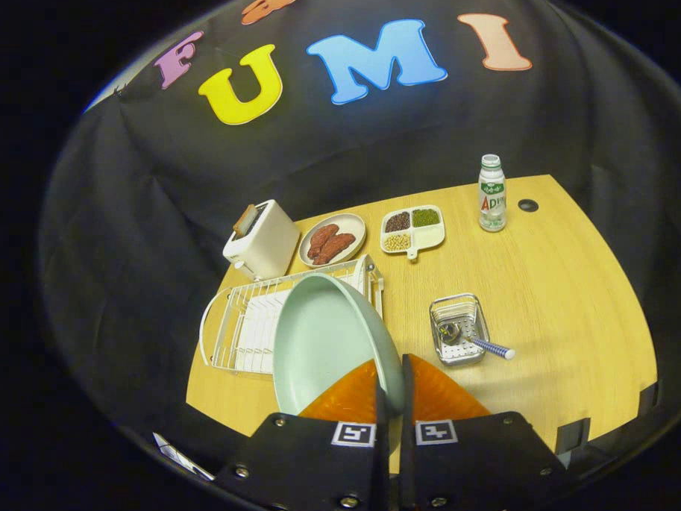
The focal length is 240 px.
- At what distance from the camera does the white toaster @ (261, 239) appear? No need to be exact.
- Approximately 60 cm.
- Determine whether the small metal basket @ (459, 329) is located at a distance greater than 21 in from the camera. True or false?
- false
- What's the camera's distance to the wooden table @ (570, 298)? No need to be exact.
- About 28 cm from the camera.
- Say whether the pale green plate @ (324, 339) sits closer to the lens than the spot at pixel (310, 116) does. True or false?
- true
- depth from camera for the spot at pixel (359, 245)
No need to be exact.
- The depth is 60 cm.
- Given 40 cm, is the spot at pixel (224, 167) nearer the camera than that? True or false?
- false
